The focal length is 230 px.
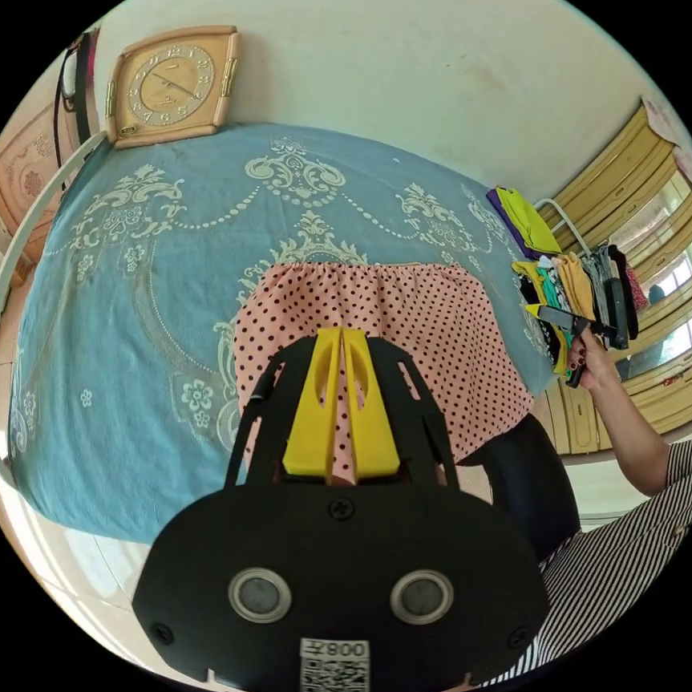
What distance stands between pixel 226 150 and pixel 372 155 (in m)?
0.369

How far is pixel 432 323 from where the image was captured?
0.320 metres

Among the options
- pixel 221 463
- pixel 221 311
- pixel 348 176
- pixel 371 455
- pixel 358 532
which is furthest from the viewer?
pixel 348 176

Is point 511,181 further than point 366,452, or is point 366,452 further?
point 511,181

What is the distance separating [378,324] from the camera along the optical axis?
0.265m

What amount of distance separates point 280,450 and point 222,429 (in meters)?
0.167

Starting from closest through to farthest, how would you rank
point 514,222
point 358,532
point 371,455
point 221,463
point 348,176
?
point 358,532
point 371,455
point 221,463
point 348,176
point 514,222

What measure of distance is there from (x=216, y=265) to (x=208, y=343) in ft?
0.346

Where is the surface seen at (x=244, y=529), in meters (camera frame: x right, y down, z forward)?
(-0.025, 0.046, 0.041)

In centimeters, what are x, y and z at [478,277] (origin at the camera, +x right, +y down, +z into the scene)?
(28.9, -14.6, 42.8)

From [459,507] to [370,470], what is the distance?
2.8 centimetres

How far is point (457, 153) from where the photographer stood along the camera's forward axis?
598mm

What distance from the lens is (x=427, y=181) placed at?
522 mm

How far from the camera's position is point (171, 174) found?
0.853 ft

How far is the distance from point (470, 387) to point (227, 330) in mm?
324

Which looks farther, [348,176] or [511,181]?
[511,181]

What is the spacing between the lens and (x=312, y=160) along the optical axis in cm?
38.2

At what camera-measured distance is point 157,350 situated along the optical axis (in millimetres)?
189

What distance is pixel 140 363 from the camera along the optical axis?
0.582 feet

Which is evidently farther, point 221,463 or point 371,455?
point 221,463

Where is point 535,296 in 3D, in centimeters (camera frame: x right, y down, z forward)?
(50.9, -12.8, 46.8)

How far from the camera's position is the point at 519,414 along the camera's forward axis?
297 mm

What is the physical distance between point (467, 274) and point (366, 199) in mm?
243
